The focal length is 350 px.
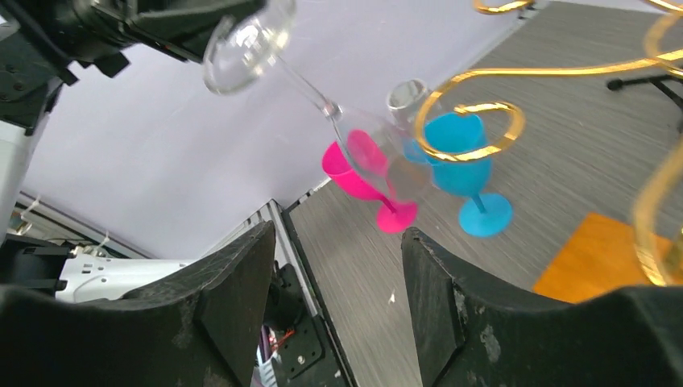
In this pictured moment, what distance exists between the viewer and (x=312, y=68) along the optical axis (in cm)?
68.0

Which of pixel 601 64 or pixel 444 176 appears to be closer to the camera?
pixel 444 176

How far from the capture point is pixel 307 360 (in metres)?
0.506

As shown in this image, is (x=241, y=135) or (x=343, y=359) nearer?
(x=343, y=359)

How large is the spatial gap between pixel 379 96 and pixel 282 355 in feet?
1.808

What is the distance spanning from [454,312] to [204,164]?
0.699 m

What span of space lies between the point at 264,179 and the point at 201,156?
141mm

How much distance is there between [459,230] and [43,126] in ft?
1.625

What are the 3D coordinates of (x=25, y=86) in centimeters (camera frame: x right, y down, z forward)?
(-24.3, -8.3, 26.4)

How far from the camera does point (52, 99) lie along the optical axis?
0.964 feet

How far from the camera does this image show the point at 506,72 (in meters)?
0.643

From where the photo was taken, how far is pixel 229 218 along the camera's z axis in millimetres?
792

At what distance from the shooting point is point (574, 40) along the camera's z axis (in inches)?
23.83

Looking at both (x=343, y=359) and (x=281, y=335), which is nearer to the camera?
(x=343, y=359)

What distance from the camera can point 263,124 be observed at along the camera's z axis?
70.5cm

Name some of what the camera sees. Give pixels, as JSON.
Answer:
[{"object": "wire curl", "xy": [475, 113]}, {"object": "glass", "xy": [310, 89]}]

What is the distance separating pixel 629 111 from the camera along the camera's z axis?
474 mm

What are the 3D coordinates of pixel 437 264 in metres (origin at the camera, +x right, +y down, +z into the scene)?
(0.027, 0.020, 0.098)
